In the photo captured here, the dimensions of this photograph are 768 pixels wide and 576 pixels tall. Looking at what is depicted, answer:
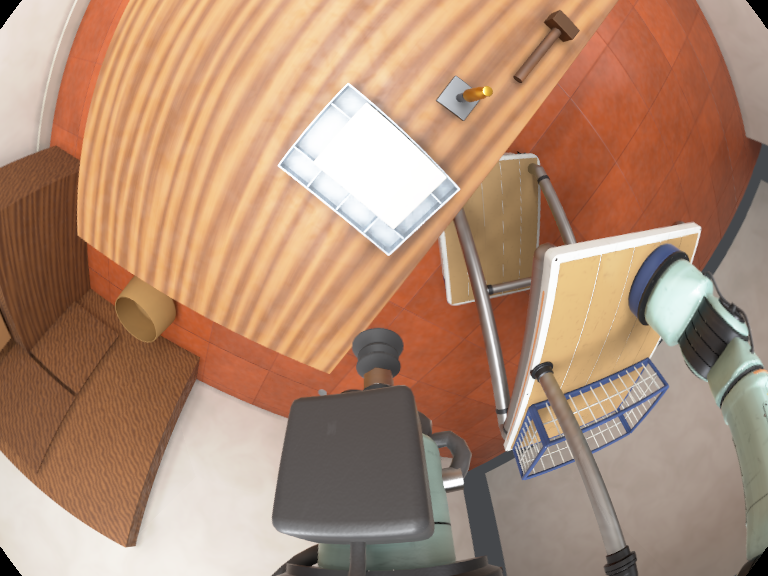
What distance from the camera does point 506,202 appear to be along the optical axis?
113.0 cm

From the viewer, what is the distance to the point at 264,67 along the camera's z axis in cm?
33.9

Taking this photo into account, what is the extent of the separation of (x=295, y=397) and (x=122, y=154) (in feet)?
6.82

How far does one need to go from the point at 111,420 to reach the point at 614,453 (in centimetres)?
461.5

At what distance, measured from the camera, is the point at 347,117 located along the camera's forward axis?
38.2cm

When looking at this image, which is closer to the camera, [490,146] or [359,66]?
[359,66]

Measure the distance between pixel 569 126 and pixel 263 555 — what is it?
3.25 meters

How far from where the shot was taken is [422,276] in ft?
4.90

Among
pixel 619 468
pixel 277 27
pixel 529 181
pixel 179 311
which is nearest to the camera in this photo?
pixel 277 27

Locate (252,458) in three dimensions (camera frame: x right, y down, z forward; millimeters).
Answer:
(-1054, 1367, 1774)

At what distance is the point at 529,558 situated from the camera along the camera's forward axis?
1990mm

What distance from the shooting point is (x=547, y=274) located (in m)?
0.37

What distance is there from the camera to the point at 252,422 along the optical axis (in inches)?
79.61

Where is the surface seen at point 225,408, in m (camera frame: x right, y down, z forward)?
(-1.350, 1.027, 1.958)

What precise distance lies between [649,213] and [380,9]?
210.2 cm

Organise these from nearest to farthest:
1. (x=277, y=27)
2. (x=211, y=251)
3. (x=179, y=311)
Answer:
1. (x=277, y=27)
2. (x=211, y=251)
3. (x=179, y=311)

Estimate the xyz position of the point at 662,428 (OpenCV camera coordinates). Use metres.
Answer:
(3.010, 1.518, 1.639)

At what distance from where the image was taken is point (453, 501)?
7.885 feet

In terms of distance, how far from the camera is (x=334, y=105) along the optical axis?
1.212 ft

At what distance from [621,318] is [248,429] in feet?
8.21

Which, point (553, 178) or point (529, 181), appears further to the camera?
point (553, 178)

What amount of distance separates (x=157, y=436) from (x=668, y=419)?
4552 millimetres

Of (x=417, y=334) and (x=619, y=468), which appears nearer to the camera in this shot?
(x=417, y=334)
